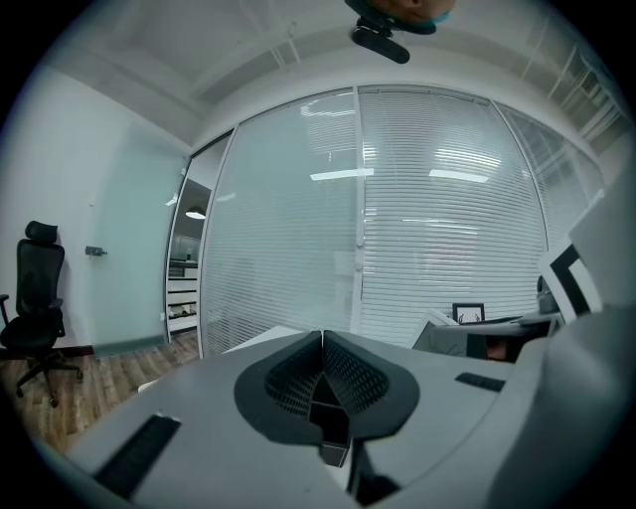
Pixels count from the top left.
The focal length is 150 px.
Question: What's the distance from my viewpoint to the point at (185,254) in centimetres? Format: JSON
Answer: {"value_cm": 170}

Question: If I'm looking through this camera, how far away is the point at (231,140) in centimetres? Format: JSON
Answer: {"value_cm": 109}

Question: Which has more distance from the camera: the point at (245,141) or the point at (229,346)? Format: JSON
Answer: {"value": "point at (245,141)"}

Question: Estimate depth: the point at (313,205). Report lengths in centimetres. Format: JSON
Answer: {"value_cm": 77}

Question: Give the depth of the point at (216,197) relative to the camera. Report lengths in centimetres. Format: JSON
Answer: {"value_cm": 105}

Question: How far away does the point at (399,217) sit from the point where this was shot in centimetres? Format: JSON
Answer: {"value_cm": 64}

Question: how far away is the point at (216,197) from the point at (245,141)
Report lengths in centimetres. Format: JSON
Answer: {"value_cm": 54}

